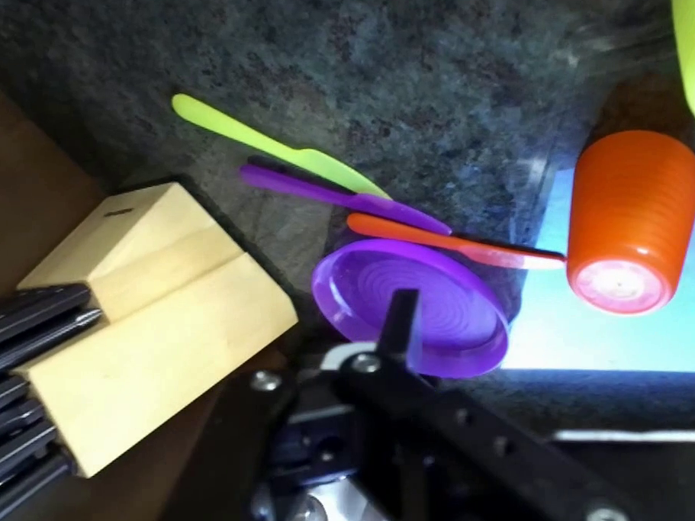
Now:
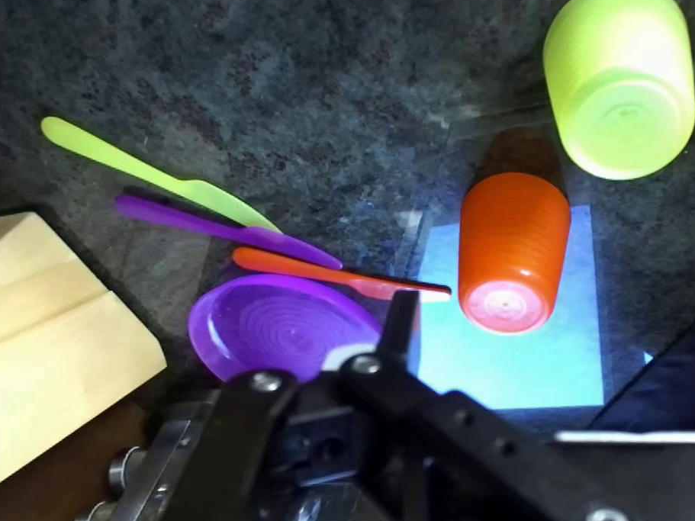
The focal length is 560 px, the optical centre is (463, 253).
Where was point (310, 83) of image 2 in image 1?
[409, 44]
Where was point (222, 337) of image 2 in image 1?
[344, 297]
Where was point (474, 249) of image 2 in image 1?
[586, 221]
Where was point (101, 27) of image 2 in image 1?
[210, 3]
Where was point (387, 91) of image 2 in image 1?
[489, 46]
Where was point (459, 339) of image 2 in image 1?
[575, 307]
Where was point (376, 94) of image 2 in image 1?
[477, 50]
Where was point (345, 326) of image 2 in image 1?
[457, 290]
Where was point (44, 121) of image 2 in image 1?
[174, 98]
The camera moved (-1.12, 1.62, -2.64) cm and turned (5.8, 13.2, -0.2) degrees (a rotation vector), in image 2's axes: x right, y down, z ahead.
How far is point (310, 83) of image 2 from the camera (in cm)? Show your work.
Same point in image 1: (409, 44)
Lens distortion: small
Corrected for the turn = (409, 44) rotated by (-5.8, -13.2, 0.2) degrees = (278, 98)
Shift in x = 278 − 310 = -32 px
Pixels from centre = 278 − 463 = -185 px
Depth = (focal length × move right − pixels from centre × move ahead) ÷ shift = (560 × (-1.12) − (-185) × (-2.64)) ÷ (-32) = (-627.2 − 488.4) ÷ (-32) = -1115.6 ÷ (-32) = 34.9 cm
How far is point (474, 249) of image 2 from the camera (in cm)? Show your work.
Same point in image 1: (586, 221)
Lens distortion: small
Corrected for the turn = (586, 221) rotated by (-5.8, -13.2, 0.2) degrees = (455, 278)
Shift in y = 278 − 249 = 29 px
Pixels from centre = 278 − 253 = 25 px
Depth = (focal length × move down − pixels from centre × move ahead) ÷ shift = (560 × 1.62 − 25 × (-2.64)) ÷ 29 = (907.2 − (-66)) ÷ 29 = 973.2 ÷ 29 = 33.6 cm
